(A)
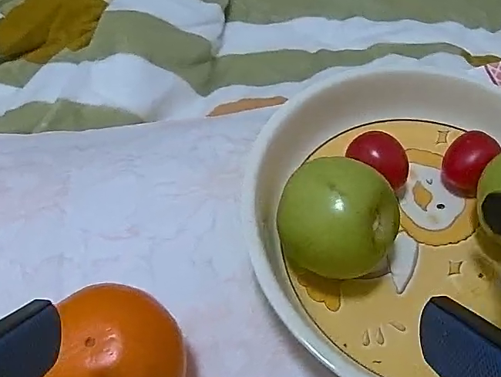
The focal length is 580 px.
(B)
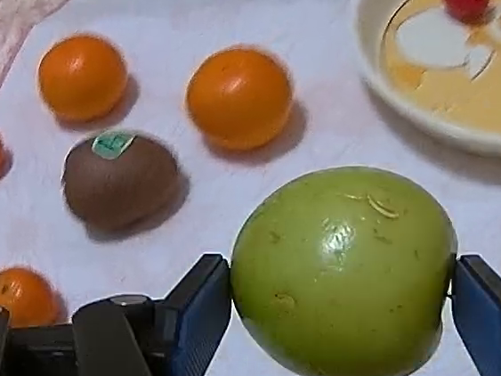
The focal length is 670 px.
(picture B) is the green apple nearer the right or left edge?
right
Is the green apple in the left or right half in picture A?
right
